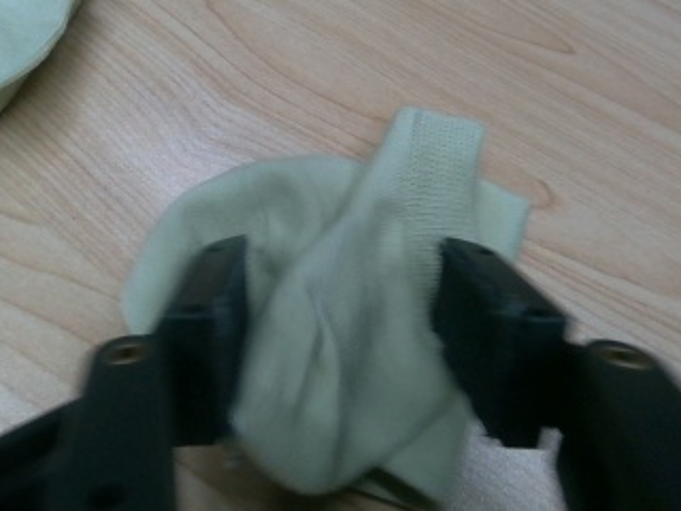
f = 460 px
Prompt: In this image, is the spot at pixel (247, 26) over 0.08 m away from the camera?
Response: Yes

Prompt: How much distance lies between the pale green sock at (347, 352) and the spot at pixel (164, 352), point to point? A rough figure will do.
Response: 0.04 m

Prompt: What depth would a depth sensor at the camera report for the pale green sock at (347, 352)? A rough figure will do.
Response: 0.09 m

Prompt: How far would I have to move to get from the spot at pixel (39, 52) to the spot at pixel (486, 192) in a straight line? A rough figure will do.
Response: 0.12 m

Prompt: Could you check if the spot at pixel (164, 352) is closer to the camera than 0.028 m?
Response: No

